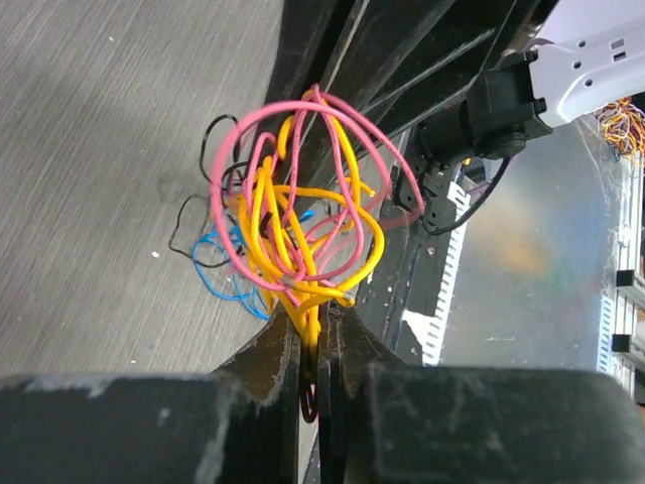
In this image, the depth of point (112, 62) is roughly 340 mm.
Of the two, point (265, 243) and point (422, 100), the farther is point (422, 100).
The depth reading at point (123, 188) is 331 mm.
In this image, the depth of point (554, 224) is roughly 656 mm.
